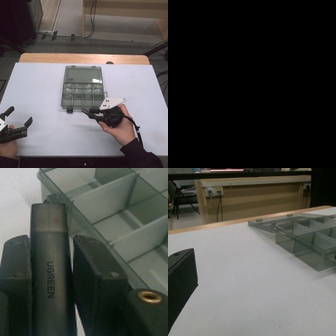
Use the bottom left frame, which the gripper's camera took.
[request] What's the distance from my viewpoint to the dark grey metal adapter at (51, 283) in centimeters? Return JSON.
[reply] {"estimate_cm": 10.4}
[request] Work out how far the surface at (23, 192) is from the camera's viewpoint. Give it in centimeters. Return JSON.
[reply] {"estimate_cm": 26.2}
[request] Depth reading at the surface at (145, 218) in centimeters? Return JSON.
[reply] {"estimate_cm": 24.3}
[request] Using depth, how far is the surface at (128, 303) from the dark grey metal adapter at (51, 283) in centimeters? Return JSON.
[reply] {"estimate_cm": 3.6}
